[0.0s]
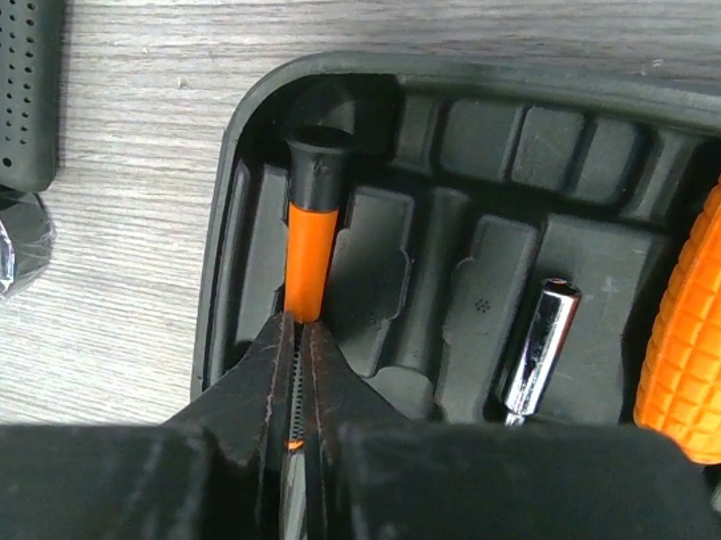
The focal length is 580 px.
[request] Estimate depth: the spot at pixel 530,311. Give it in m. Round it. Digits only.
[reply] 0.14
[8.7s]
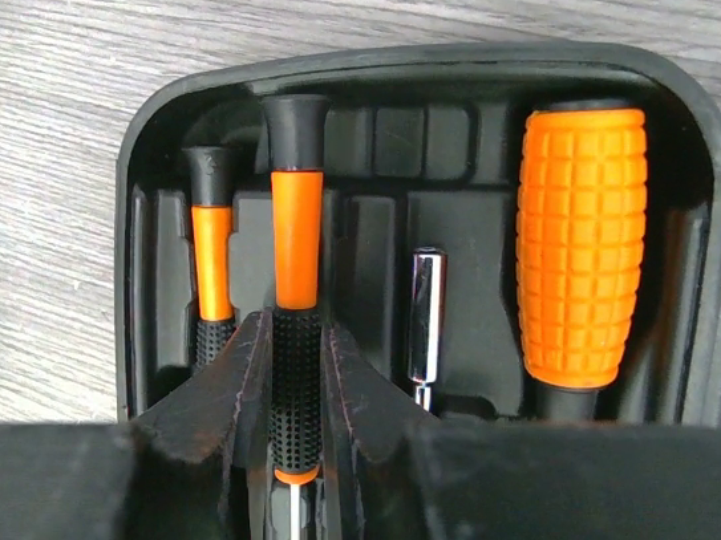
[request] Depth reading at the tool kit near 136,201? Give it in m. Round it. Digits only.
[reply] 0.15
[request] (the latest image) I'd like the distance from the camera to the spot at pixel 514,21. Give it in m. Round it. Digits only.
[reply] 0.15
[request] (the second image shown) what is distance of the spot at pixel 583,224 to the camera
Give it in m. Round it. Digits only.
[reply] 0.12
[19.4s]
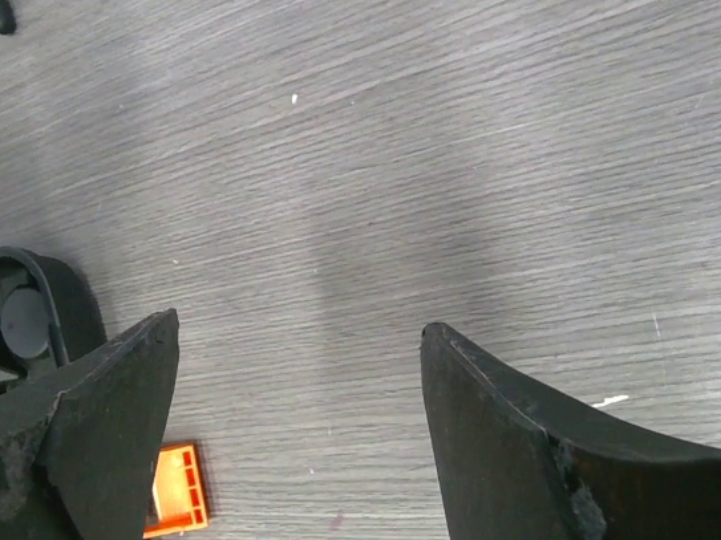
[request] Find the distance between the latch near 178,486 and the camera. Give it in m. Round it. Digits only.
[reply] 0.25
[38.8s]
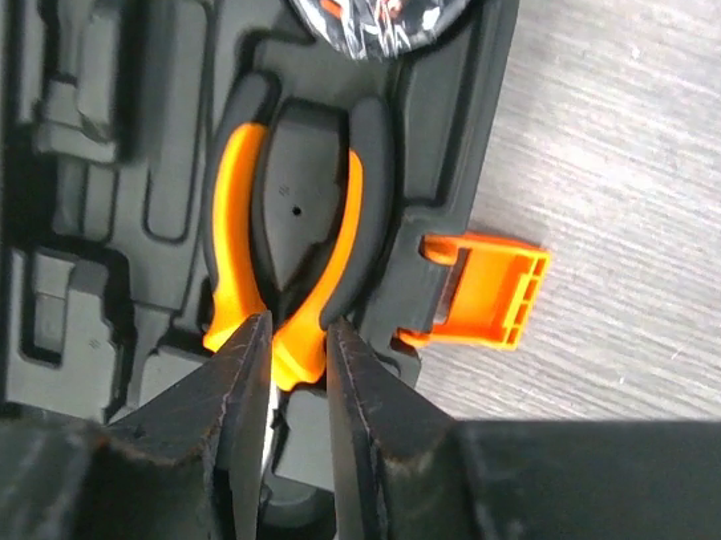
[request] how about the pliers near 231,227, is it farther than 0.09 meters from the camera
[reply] yes
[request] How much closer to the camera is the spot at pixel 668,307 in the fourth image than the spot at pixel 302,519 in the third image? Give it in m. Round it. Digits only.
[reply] 0.04
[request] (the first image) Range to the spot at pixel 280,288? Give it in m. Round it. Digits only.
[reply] 0.15
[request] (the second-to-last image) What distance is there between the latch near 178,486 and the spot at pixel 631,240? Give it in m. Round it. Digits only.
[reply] 0.21
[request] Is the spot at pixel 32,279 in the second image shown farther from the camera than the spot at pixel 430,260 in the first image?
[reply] yes
